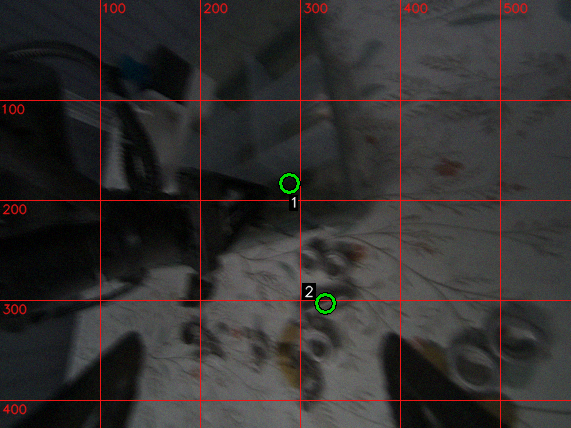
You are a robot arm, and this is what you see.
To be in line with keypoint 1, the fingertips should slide 3.0 centimetres to the right.
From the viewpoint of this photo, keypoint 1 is 24.6 centimetres away.
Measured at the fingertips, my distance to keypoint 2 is 12.4 centimetres.
